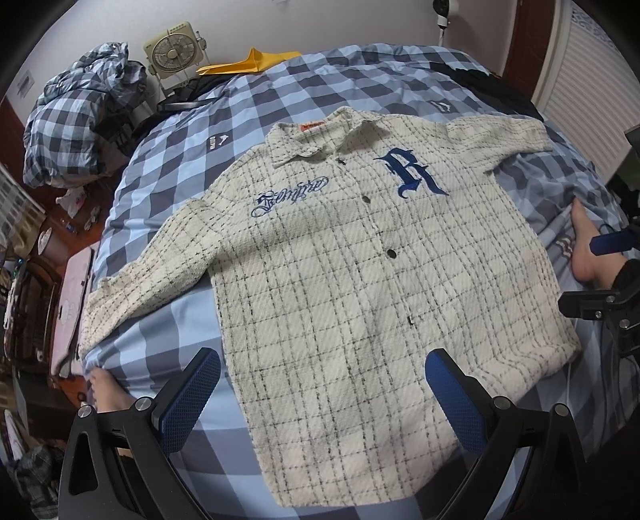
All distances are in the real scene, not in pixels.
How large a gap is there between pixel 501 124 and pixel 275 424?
881 mm

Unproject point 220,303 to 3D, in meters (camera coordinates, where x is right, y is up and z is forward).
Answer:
(-0.163, -0.043, 0.361)

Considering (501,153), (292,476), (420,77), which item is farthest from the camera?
(420,77)

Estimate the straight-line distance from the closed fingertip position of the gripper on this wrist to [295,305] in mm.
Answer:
223

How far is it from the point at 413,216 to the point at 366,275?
0.137 metres

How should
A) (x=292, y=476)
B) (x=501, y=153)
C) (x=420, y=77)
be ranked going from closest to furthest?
(x=292, y=476)
(x=501, y=153)
(x=420, y=77)

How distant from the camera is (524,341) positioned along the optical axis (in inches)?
11.25

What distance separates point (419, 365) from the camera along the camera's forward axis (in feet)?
0.969

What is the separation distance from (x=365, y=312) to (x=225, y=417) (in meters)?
0.262

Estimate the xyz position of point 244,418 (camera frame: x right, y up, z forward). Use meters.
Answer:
(-0.111, -0.199, 0.288)

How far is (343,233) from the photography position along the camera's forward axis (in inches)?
15.11

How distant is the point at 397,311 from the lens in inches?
12.91

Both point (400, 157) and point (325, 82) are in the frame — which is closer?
point (400, 157)

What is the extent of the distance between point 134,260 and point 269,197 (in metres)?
0.327

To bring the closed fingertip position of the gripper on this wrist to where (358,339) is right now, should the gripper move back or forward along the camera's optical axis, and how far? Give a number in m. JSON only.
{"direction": "forward", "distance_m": 0.187}

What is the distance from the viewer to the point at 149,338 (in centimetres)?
35.3

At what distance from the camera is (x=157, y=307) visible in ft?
1.230

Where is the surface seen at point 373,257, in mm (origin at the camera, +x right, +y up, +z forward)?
(73, 28, 365)

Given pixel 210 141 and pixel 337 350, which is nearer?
pixel 337 350

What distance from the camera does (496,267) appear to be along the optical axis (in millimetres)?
333

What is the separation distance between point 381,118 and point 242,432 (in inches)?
26.51

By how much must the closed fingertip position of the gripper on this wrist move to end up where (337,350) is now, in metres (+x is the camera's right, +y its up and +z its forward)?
(0.018, -0.065, 0.184)

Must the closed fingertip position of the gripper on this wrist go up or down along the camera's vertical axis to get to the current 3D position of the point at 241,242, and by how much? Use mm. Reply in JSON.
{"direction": "up", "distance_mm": 88}

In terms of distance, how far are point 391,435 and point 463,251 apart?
0.975 feet

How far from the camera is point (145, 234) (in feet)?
1.485

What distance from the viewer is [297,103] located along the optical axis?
592mm

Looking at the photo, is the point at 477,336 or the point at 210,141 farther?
the point at 210,141
